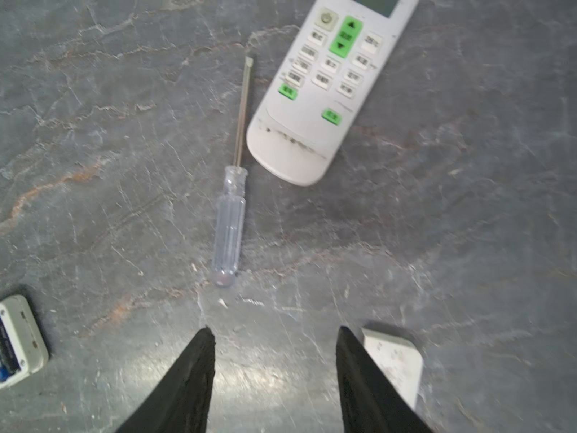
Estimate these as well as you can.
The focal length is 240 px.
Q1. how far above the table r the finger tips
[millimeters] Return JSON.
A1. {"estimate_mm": 72}

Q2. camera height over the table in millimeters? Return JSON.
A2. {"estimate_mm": 167}

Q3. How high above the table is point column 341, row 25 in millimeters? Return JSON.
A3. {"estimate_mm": 18}

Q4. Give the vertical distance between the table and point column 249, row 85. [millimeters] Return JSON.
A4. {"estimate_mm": 0}

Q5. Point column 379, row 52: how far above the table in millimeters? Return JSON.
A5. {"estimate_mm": 17}

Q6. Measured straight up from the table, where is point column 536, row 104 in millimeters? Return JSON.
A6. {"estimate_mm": 0}

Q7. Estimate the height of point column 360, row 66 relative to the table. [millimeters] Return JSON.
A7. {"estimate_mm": 19}

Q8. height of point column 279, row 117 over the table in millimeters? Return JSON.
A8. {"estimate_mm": 18}

